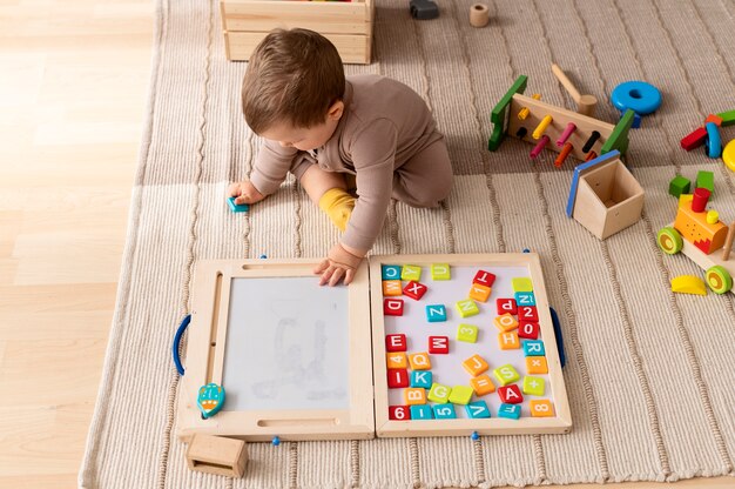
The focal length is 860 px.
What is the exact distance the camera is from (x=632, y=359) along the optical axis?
127 cm

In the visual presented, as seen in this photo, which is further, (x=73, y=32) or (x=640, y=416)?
(x=73, y=32)

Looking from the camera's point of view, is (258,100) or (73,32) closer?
(258,100)

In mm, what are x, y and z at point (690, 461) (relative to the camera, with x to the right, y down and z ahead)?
(439, 294, 1162)

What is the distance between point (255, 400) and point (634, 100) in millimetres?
932

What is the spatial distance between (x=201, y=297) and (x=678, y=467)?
723 mm

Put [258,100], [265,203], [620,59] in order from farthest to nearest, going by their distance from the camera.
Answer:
[620,59] → [265,203] → [258,100]

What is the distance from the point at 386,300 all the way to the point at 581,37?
84cm

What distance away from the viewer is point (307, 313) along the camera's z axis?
4.24 ft

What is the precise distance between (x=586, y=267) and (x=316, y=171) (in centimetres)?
47

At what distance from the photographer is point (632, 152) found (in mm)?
1569

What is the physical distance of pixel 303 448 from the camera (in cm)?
118

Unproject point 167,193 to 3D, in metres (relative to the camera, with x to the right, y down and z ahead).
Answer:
(-0.35, -0.09, 1.50)

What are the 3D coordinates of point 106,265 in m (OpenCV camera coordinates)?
(-0.43, 0.03, 1.41)

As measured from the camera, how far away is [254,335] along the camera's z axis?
4.16 feet

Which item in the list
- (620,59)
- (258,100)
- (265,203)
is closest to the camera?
(258,100)

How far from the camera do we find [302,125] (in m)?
1.15

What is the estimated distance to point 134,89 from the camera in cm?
172

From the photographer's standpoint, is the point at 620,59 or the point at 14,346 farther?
the point at 620,59

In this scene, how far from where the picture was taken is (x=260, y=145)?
1.58 m

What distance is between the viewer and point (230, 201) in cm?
147

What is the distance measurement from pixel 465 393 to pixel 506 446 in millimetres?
91

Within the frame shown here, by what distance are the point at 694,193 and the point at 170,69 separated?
1033mm
